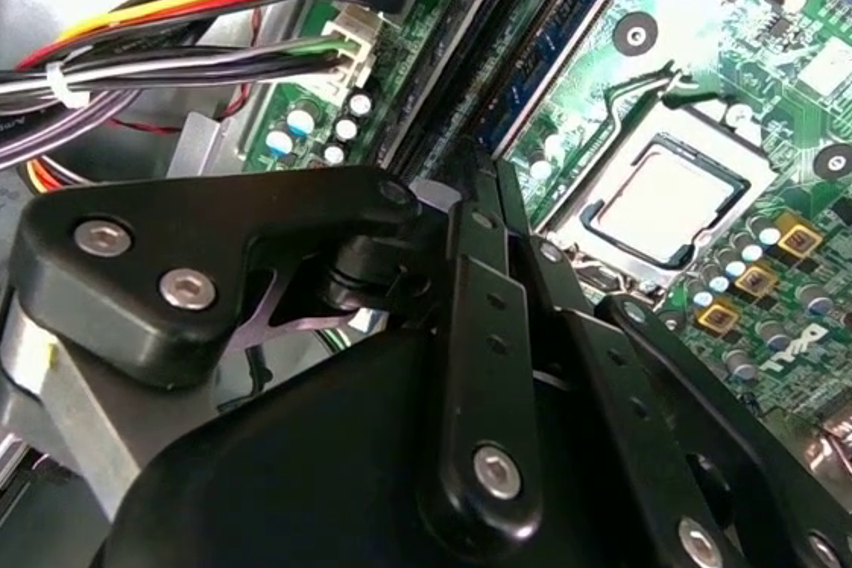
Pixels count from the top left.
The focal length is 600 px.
Let's figure out how wide the processor socket at (676, 178) is. In cm, please.
Answer: 5.4cm.
How far does the camera sit from the processor socket at (676, 178), in cm?
Answer: 17.9cm.
How far apart are the motherboard at (690, 69) and the processor socket at (676, 178) in real space, point to point, in cm?
Answer: 3.2cm.
